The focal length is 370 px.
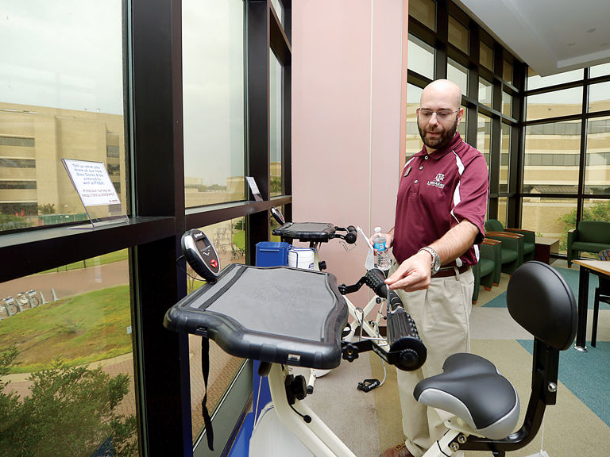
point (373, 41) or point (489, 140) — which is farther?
point (489, 140)

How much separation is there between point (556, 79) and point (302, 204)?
7.47 m

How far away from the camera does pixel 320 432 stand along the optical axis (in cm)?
103

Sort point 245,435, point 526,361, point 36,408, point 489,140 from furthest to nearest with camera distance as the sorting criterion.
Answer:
1. point 489,140
2. point 526,361
3. point 245,435
4. point 36,408

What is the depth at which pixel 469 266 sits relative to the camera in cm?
176

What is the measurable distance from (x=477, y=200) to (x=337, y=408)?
1566 millimetres

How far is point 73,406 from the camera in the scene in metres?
0.99

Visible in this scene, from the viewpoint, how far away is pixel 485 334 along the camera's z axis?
3.69 metres

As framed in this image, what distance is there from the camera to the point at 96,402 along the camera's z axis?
1081 millimetres

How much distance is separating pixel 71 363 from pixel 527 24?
6881mm

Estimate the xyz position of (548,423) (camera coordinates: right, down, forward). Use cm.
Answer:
(146, 117, 220)

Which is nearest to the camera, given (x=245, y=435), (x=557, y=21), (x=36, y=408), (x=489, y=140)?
(x=36, y=408)

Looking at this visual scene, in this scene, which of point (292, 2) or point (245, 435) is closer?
point (245, 435)

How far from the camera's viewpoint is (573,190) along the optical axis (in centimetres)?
750

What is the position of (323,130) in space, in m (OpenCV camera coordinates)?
(0.17, -0.86, 3.26)

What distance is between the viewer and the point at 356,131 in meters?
3.22

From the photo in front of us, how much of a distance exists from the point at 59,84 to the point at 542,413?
162cm

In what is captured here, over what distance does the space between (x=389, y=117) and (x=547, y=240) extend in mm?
5771

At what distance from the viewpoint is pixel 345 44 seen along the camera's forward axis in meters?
3.18

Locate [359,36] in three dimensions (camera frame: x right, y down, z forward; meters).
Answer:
(0.47, -1.63, 3.15)

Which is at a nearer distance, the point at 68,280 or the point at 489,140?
the point at 68,280

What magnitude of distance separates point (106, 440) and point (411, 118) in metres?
5.07

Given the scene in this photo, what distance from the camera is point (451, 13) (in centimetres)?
587
